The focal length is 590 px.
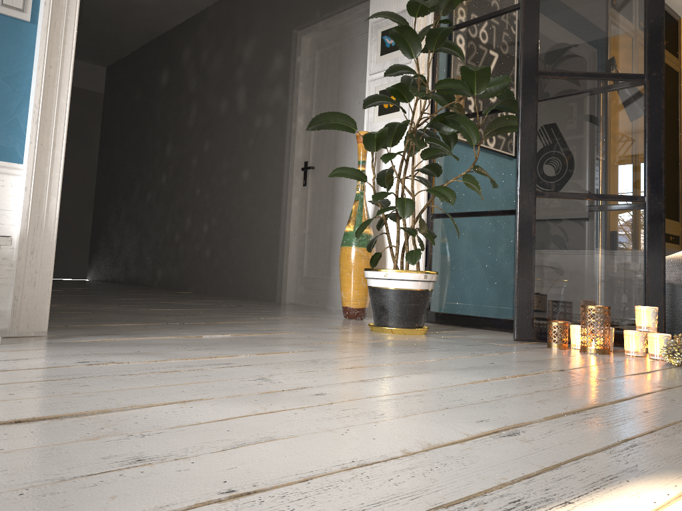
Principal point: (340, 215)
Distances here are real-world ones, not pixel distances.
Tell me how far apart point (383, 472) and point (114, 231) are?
731 cm

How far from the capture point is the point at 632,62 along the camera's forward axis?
267cm

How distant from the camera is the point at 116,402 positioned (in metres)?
1.12

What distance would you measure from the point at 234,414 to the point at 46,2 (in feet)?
5.95

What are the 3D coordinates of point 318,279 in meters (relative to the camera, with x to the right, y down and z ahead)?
(-0.17, 0.50, 4.61)

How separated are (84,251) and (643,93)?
7366 millimetres

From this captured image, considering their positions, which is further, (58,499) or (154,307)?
(154,307)

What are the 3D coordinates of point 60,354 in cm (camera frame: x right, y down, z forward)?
(-78, 39, 163)

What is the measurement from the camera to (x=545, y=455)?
0.91 metres

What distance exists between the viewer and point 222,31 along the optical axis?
234 inches

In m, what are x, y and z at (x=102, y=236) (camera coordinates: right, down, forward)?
(-3.14, 0.28, 7.78)

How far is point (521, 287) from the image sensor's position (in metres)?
2.58

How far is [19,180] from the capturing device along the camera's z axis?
2127 mm

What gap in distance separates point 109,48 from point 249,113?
3.30 metres

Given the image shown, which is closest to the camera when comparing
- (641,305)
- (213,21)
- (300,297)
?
(641,305)

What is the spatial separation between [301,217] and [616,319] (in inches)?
110

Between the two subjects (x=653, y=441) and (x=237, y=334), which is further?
(x=237, y=334)

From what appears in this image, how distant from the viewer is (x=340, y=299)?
4400 millimetres

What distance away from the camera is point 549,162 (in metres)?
2.64

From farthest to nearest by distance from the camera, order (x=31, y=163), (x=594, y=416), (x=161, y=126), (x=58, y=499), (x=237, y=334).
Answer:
1. (x=161, y=126)
2. (x=237, y=334)
3. (x=31, y=163)
4. (x=594, y=416)
5. (x=58, y=499)

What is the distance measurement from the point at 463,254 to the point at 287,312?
118 cm

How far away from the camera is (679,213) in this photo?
16.1 ft

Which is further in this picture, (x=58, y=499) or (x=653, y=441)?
(x=653, y=441)
